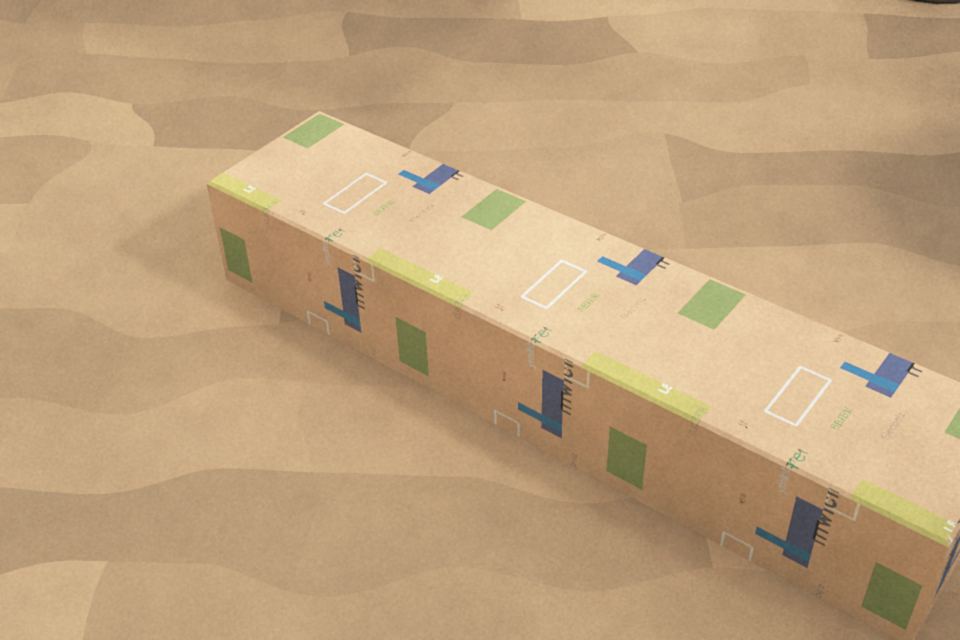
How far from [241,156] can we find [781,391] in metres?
0.206

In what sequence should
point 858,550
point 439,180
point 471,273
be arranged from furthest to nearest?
point 439,180 → point 471,273 → point 858,550

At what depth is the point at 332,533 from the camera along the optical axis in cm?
27.4

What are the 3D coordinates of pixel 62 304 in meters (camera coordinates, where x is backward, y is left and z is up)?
(-0.336, 0.117, 0.004)

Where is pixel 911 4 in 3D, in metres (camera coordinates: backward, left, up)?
(-0.457, -0.164, 0.120)

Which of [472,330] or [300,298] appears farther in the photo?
[300,298]

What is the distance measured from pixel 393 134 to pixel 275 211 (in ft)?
0.322

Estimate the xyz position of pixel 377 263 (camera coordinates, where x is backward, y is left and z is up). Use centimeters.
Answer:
(-29.1, 2.5, 1.4)

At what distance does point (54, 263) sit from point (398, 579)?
0.507ft

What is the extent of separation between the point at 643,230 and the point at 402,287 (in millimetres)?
96

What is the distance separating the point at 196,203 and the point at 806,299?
184 mm

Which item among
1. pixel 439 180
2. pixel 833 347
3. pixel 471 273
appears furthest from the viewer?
pixel 439 180

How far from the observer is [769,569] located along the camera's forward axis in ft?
0.860

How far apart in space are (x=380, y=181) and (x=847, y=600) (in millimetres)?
155

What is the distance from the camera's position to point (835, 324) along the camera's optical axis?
12.72 inches

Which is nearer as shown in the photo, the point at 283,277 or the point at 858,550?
the point at 858,550

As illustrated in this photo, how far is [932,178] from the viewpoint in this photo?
372mm

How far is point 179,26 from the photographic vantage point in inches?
17.92

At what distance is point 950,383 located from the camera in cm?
25.7

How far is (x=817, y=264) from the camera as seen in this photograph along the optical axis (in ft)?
1.123

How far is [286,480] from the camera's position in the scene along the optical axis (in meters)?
0.286

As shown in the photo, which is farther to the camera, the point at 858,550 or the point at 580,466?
the point at 580,466

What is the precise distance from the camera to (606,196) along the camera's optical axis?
36.9 centimetres
